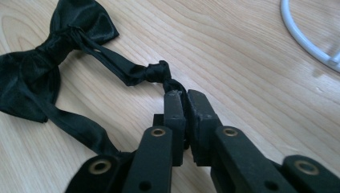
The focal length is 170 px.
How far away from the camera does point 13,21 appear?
6.44 inches

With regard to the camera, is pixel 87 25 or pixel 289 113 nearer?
pixel 289 113

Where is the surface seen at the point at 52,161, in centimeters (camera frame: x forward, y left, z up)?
(10.5, 7.1, -3.9)

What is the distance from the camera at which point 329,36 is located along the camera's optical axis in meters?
0.132

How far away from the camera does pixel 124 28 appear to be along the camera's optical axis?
0.491ft

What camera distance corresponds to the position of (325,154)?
3.81 inches

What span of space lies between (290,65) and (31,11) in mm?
232

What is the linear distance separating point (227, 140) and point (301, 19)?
5.47 inches

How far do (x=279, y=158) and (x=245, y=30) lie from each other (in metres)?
0.098

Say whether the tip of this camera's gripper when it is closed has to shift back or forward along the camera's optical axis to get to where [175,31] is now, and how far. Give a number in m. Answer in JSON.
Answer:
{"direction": "forward", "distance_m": 0.032}

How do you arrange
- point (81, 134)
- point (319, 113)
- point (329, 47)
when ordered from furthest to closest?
point (329, 47) → point (319, 113) → point (81, 134)

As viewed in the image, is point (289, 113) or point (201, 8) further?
point (201, 8)

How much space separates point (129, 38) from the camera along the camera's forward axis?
144 mm

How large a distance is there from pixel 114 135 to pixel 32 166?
5.1 centimetres

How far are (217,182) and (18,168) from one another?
0.382 ft

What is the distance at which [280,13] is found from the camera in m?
0.145

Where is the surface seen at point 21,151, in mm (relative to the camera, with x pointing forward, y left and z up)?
(109, 93, -35)

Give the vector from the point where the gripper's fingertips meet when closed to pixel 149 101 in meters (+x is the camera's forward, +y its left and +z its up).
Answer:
(0.006, 0.022, 0.003)

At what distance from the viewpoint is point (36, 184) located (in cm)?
10.0

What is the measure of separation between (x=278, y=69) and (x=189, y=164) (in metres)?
0.090

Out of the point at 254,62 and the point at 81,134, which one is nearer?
the point at 81,134

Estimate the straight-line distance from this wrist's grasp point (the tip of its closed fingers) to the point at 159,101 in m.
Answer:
0.016

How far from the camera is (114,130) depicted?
0.364 ft

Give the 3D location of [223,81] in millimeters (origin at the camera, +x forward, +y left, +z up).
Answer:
(121, -38, 10)

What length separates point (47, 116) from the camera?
0.323 feet

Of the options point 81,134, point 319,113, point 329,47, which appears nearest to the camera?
point 81,134

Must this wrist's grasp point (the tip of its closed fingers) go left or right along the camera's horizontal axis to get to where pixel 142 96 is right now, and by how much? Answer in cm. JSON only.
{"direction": "left", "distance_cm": 2.8}
